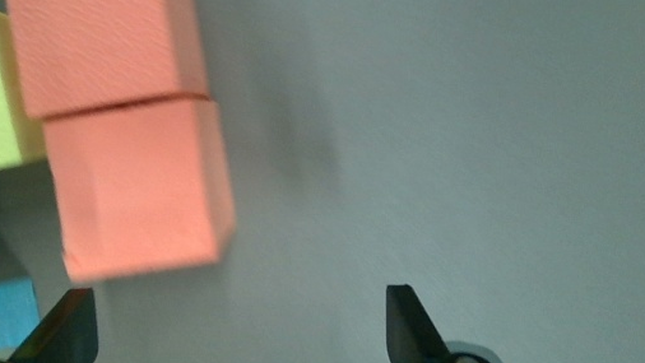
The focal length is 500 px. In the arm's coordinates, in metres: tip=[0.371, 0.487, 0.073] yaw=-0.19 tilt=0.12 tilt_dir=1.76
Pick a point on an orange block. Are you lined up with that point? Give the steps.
Orange block: at (102, 19)
Where the gripper would land: (258, 234)
Offset right in the image ≈ -0.052 m
Offset up in the image ≈ 0.095 m
Image right, in the arm's axes = (cos(yaw), sin(yaw)) = (cos(-0.19), sin(-0.19)) = (0.982, -0.189)
Image up, in the arm's axes = (-sin(yaw), cos(yaw)) = (0.189, 0.982)
Move = offset right × image right + offset up × image up = -0.052 × (0.982, -0.189) + 0.095 × (0.189, 0.982) = (-0.033, 0.103) m
New position = tip + move = (0.371, 0.487) + (-0.033, 0.103) = (0.338, 0.590) m
Distance to move = √((-0.033)² + 0.103²) = 0.108 m
Lined up (within 0.02 m)? 0.108 ≥ 0.02, so no
